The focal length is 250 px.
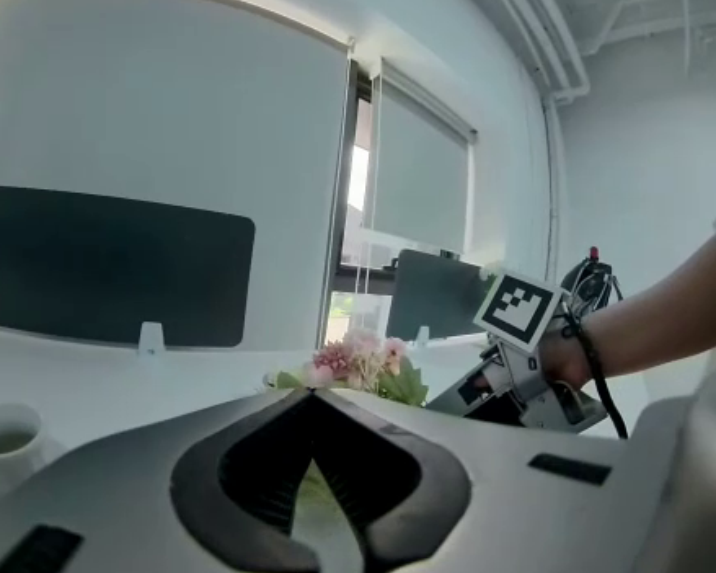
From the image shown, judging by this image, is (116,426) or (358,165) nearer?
(116,426)

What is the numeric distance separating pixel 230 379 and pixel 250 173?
0.471 meters

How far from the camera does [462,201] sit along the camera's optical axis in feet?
3.835

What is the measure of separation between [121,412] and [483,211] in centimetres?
142.0

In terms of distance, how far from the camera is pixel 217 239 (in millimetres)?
354

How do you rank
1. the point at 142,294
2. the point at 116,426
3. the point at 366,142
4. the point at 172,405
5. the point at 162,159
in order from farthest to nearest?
the point at 366,142 > the point at 162,159 > the point at 142,294 > the point at 172,405 > the point at 116,426

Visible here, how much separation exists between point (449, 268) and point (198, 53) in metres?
0.884

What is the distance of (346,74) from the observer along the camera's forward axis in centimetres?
64.9

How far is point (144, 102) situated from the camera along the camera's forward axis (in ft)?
1.094

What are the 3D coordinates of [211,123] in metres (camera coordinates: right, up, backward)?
(-0.333, 0.390, -0.442)

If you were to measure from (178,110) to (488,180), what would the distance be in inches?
51.56

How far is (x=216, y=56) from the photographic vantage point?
40.5cm

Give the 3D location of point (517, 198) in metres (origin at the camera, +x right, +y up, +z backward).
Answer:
(0.861, 0.445, -1.192)

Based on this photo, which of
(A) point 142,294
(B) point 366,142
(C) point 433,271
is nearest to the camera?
(A) point 142,294

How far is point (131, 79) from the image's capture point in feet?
0.977

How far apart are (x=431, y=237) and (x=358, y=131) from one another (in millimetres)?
518

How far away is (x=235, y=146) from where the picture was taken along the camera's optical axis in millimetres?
489

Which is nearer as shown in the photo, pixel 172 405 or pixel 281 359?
pixel 172 405

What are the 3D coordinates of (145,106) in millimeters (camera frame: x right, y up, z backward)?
(-457, 408, -339)

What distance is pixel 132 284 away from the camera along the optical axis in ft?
0.932

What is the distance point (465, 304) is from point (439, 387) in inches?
15.41

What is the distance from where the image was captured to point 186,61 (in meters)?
0.365

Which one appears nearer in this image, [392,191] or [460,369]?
[460,369]
